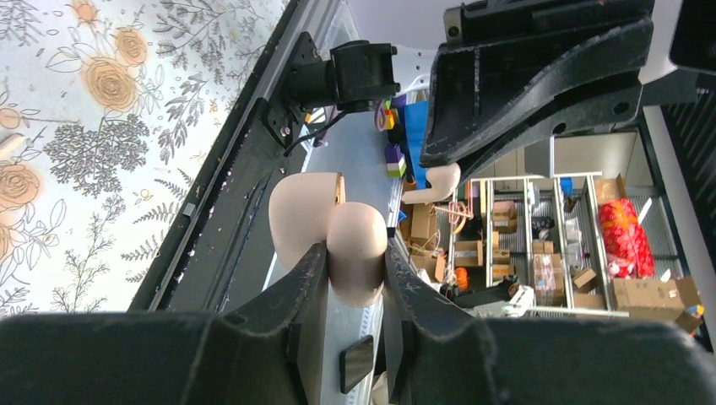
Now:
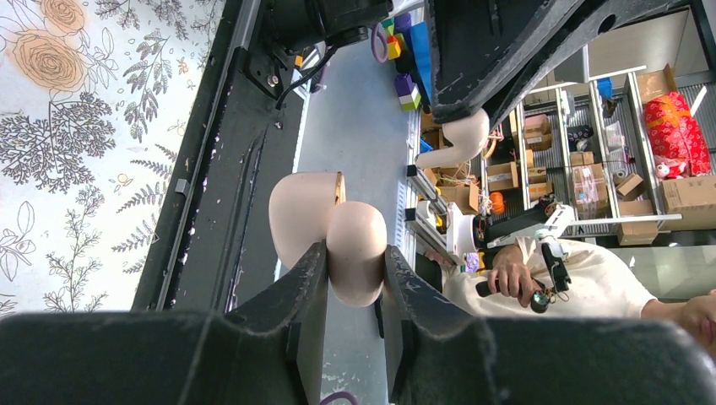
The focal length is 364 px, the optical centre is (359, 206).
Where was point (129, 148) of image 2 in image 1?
[156, 168]
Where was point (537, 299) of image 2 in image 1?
hidden
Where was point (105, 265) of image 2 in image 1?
[111, 270]
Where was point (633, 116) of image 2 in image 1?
[590, 215]
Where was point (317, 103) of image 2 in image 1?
[318, 156]
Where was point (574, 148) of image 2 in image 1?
[536, 237]
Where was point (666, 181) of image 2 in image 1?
[616, 279]
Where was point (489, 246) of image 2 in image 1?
hidden
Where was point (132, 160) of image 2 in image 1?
[155, 179]
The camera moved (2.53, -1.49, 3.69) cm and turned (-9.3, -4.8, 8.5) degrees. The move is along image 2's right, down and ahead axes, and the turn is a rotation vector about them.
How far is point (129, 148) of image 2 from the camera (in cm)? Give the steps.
Match in image 1: (156, 168)
Lens distortion: small
Corrected for the turn = (156, 168) rotated by (9.3, 4.8, -8.5) degrees = (183, 138)
Shift in x = 183 - 129 = 54 px
Pixels from centre = 183 - 359 = -176 px
Depth = (focal length · move right - pixels from centre · move ahead) / shift = (364 · 2.53 - (-176) · 3.69) / 54 = (920.92 - (-649.44)) / 54 = 1570.36 / 54 = 29.1 cm
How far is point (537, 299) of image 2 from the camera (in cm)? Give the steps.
Match in image 1: hidden, so can't triangulate
Estimated depth ≈ 89.5 cm
